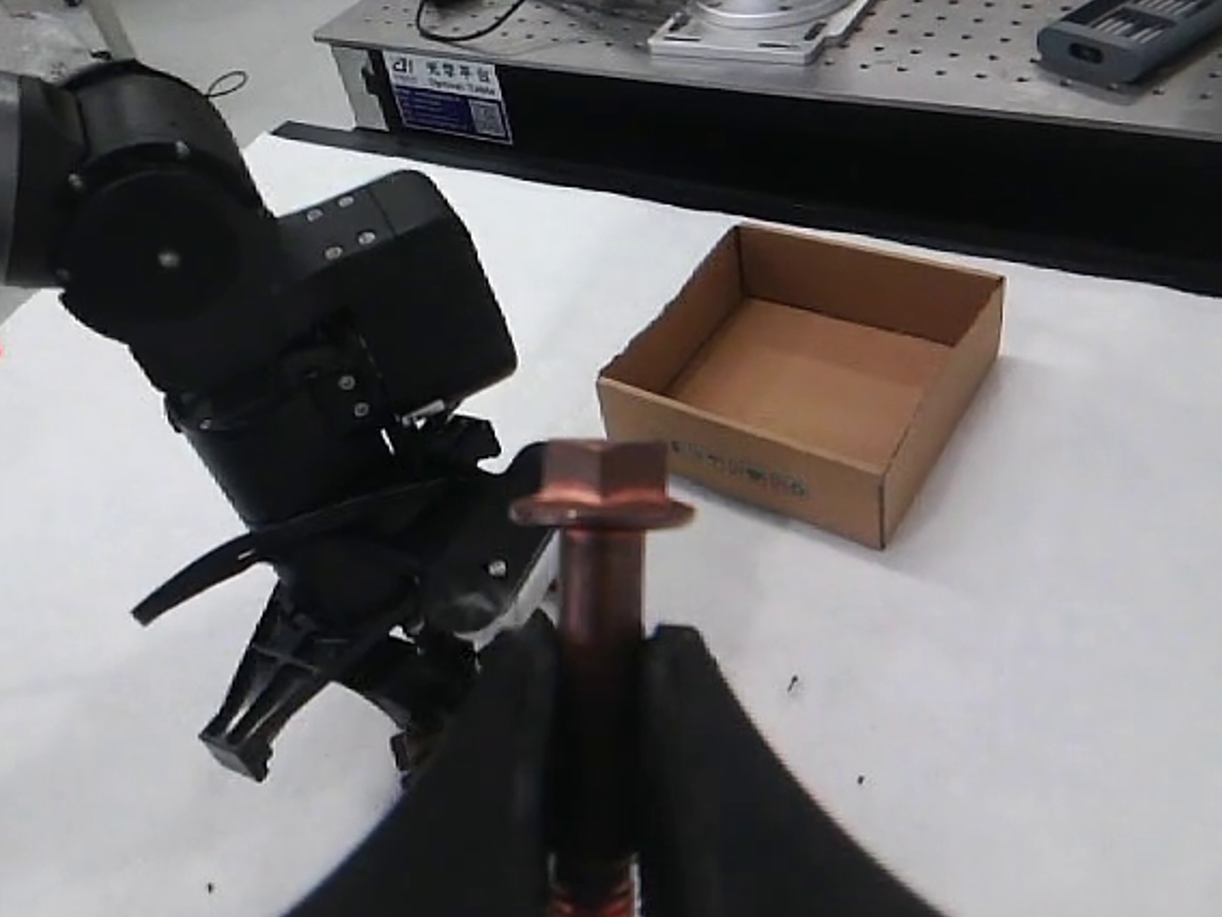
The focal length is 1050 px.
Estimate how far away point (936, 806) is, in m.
0.388
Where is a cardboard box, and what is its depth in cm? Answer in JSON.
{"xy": [756, 472], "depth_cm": 48.3}
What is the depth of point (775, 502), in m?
0.489
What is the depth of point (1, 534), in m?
0.592
